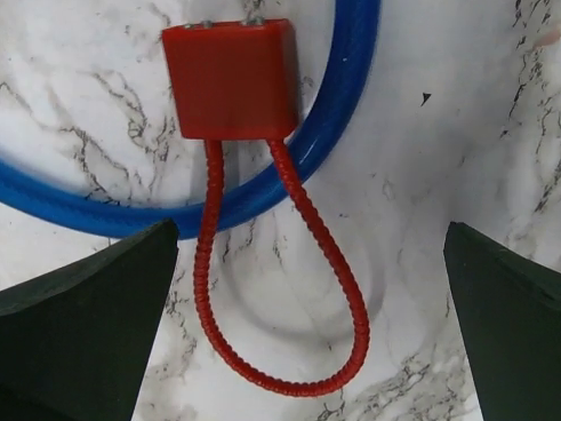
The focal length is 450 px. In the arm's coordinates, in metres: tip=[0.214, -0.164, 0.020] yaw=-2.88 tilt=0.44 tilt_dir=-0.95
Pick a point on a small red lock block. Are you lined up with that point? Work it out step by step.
Small red lock block: pixel (233, 71)
Going straight down, the gripper lands at: (310, 233)
Error right in the picture ≈ -0.016 m
Error up in the picture ≈ 0.056 m
Picture right, in the arm's axes = (cos(yaw), sin(yaw)) = (cos(-2.88), sin(-2.88)) = (-0.966, -0.259)
Picture up, in the arm's axes = (-sin(yaw), cos(yaw)) = (0.259, -0.966)
Move = error right · picture right + error up · picture up = -0.016 · (-0.966, -0.259) + 0.056 · (0.259, -0.966) = (0.030, -0.050) m
Goal = tip + move = (0.214, -0.164) + (0.030, -0.050) = (0.244, -0.214) m
Distance to move = √(0.030² + (-0.050)²) = 0.058 m
Lined up (within 0.02 m)? 0.058 ≥ 0.02, so no
